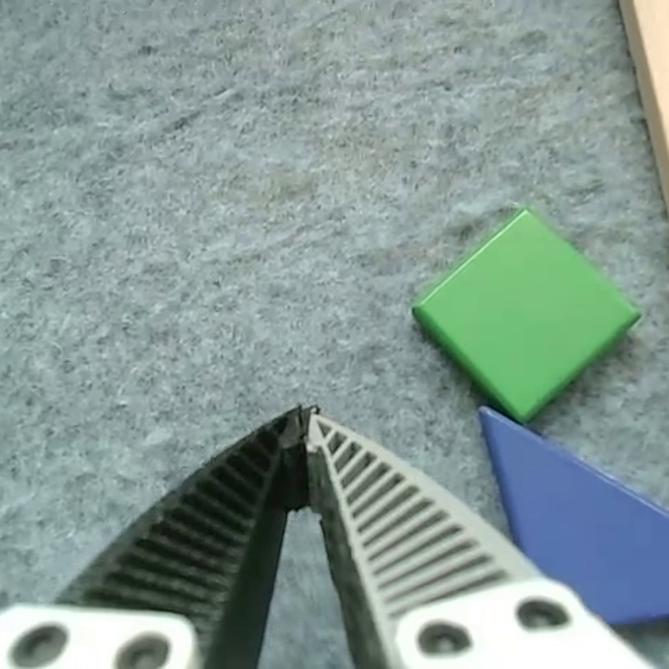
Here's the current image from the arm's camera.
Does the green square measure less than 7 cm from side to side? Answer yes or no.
yes
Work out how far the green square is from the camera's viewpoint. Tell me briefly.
It's roughly 13.6 cm from the lens.
